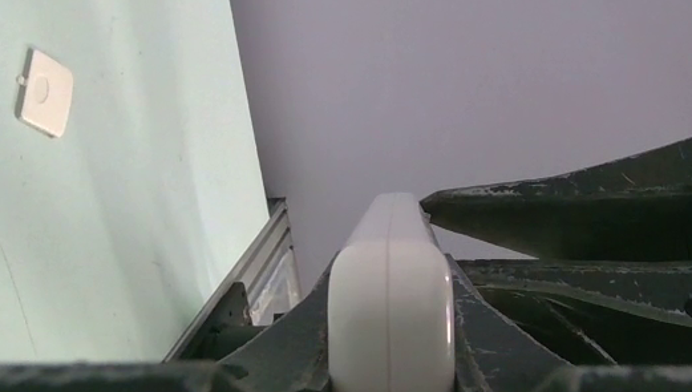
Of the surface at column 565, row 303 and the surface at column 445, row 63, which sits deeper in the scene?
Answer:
The surface at column 445, row 63
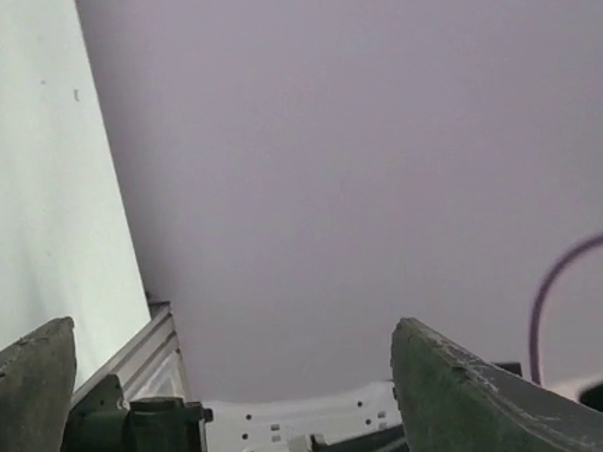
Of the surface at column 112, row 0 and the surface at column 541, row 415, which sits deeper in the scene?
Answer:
The surface at column 112, row 0
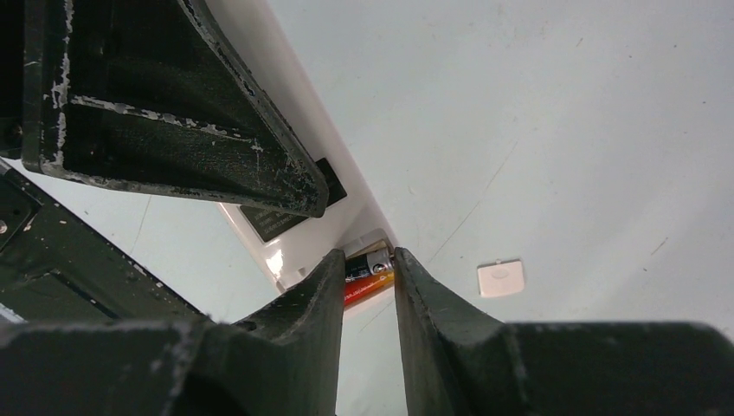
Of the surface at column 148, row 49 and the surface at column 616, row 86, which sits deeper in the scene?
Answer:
The surface at column 616, row 86
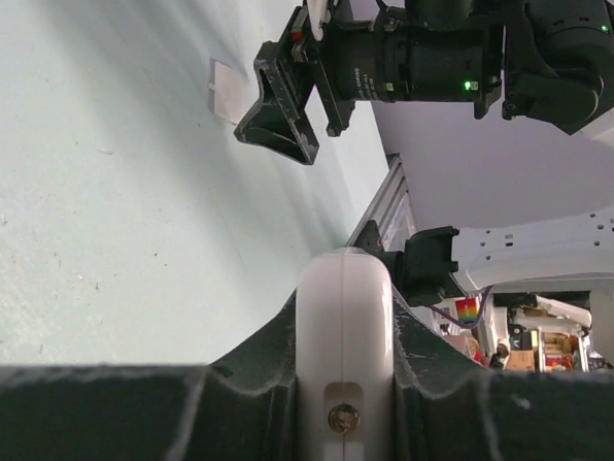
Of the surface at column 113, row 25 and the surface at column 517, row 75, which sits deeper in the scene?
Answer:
The surface at column 113, row 25
